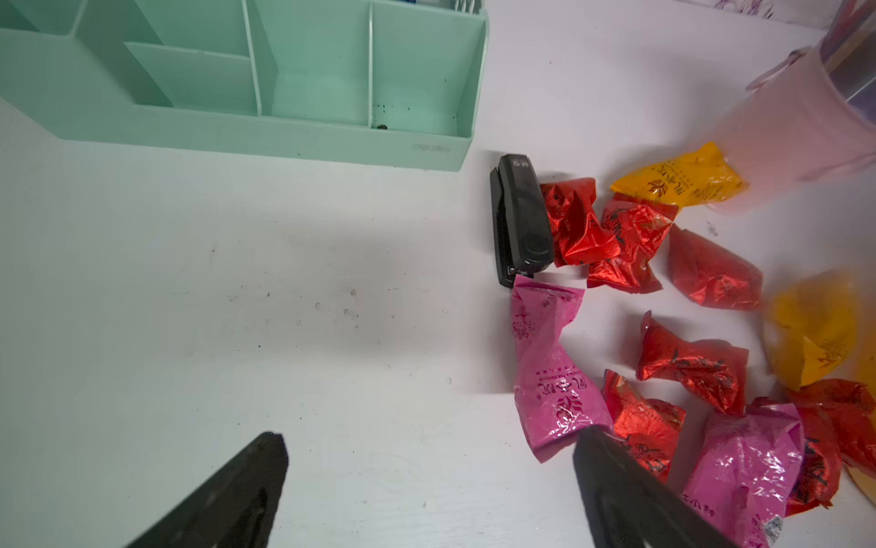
Comparing distances from the fingertips to the pink tea bag seen at (x=558, y=398) and to the black stapler seen at (x=521, y=227), the shorter one belongs to the pink tea bag.
The side of the gripper that the mint-green file organiser seen at (x=290, y=78) is on is the left.
From the viewpoint of this photo, the mint-green file organiser seen at (x=290, y=78) is twenty-five centimetres away.
